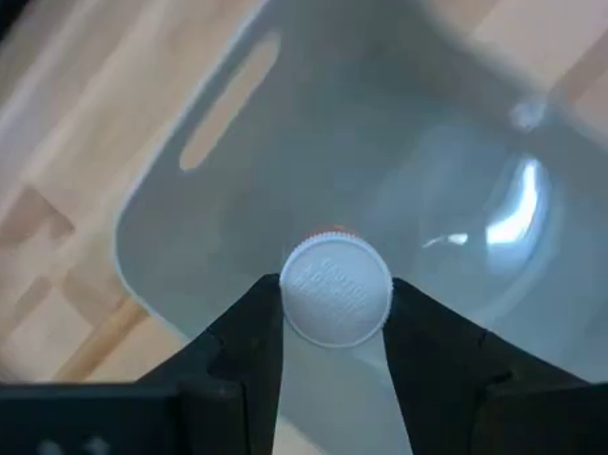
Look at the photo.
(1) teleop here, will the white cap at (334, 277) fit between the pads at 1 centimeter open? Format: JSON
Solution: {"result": false}
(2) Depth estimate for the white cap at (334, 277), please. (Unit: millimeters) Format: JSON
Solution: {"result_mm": 97}
